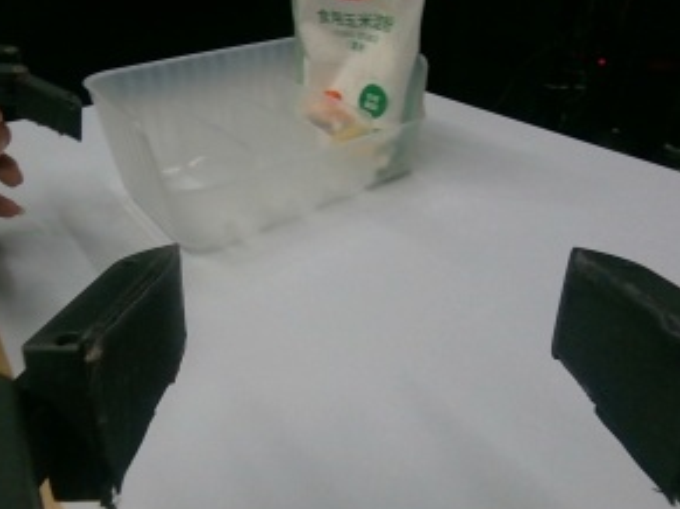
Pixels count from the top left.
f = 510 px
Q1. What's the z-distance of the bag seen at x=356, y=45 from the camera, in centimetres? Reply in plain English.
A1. Relative to the camera, the bag seen at x=356, y=45 sits at a depth of 39cm.

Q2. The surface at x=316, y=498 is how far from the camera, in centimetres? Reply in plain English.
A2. The camera sees the surface at x=316, y=498 at a depth of 20cm.

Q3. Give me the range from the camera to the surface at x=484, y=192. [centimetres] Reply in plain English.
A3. Measured from the camera, the surface at x=484, y=192 is 41cm away.

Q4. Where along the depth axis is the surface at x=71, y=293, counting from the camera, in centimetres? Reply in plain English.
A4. Relative to the camera, the surface at x=71, y=293 sits at a depth of 30cm.

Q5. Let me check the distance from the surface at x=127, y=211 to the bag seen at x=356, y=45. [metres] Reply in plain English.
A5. The distance separating the surface at x=127, y=211 and the bag seen at x=356, y=45 is roughly 0.22m.

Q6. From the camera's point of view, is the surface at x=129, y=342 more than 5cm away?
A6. yep

